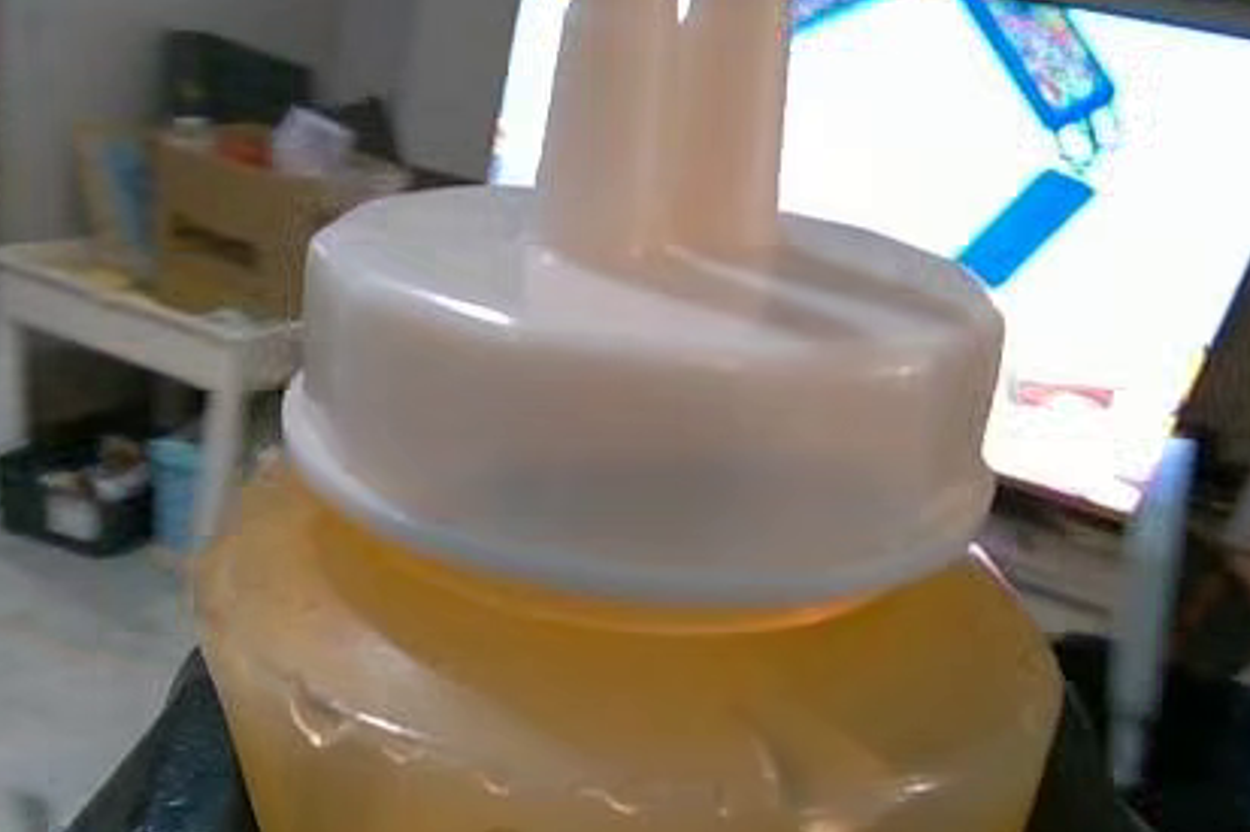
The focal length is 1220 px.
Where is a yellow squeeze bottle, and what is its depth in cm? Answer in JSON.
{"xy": [643, 703], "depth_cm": 5.9}
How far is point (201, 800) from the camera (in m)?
0.062
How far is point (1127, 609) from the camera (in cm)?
102.9
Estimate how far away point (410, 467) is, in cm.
6.0
